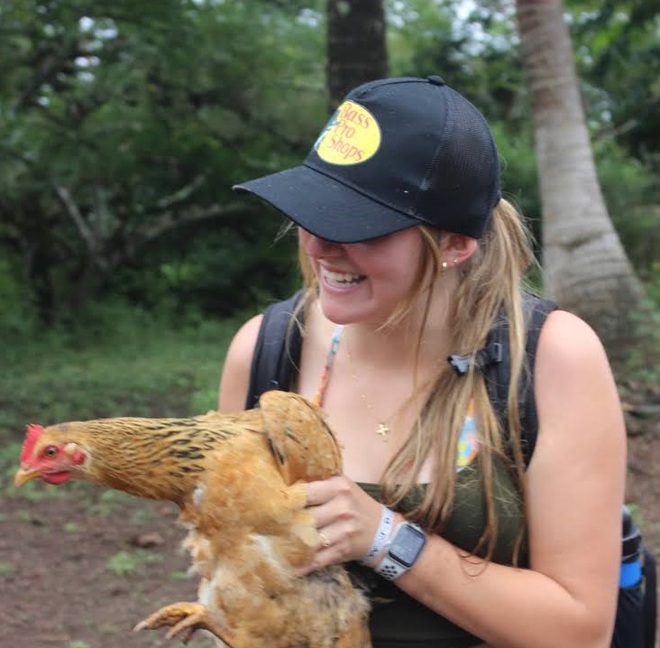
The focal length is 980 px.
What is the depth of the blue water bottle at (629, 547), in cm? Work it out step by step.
Edge pixels: (626, 506), (623, 589)
Real size ≈ 19.1 cm
Apparent size = √((626 - 623)² + (589 - 506)²) = 83 px
Distance = focal length · real size / apparent size = 980 · 19.1 / 83 = 225.5 cm
